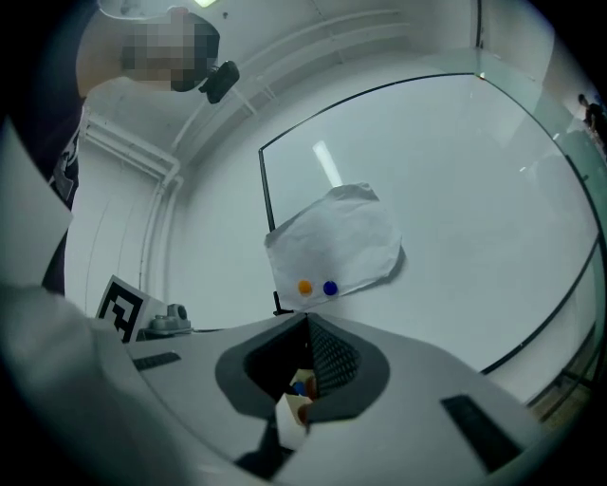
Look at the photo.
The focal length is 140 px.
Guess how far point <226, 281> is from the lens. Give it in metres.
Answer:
around 0.899 metres
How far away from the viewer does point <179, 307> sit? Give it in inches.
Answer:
around 5.4 inches
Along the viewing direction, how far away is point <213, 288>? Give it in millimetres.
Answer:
around 950 millimetres
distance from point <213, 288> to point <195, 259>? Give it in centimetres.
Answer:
around 47.8 centimetres
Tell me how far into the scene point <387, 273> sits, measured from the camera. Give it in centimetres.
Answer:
around 24.0 centimetres
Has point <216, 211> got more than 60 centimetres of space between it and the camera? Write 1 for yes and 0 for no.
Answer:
1
